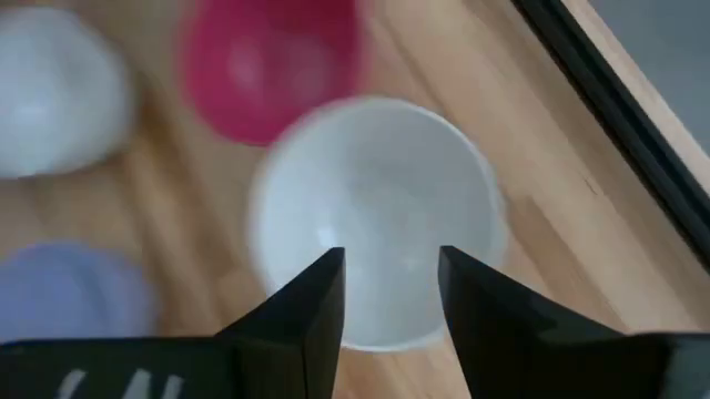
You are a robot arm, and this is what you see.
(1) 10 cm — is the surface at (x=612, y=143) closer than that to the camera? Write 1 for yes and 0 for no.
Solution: 0
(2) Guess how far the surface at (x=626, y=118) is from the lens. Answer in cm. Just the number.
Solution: 26.5
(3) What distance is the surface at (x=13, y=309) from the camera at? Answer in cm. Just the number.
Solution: 31.0
